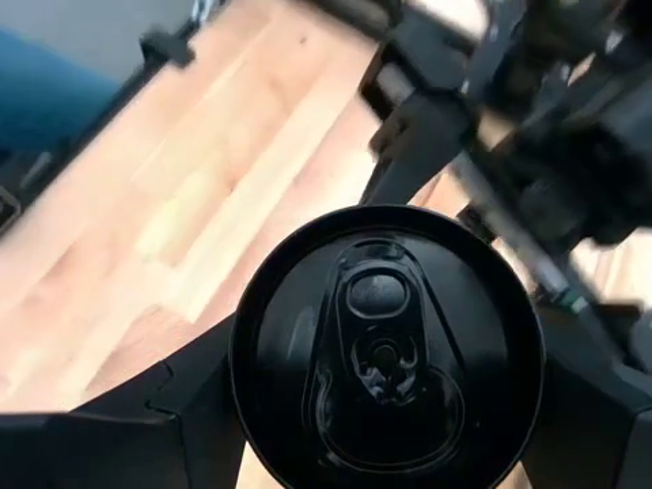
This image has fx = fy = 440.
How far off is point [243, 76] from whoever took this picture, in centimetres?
Approximately 52.3 cm.

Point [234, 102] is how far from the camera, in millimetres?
Approximately 508 mm.

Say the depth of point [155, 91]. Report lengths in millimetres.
Approximately 498 mm.

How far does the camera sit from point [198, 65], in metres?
Approximately 0.520 m.

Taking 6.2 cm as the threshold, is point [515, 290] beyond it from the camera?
Yep.

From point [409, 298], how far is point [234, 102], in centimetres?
Approximately 47.5 cm.

